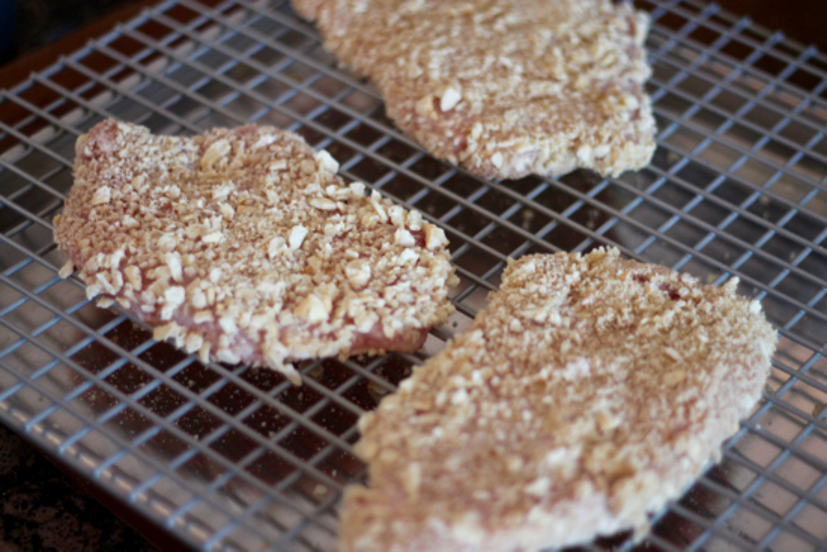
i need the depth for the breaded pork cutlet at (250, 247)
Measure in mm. 402 millimetres
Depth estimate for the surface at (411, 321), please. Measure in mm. 390 millimetres
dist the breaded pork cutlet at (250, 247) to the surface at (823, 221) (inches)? 7.3 inches
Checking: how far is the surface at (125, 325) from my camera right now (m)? 0.410 metres
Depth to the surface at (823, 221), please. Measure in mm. 443 millimetres
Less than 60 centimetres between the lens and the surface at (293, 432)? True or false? true
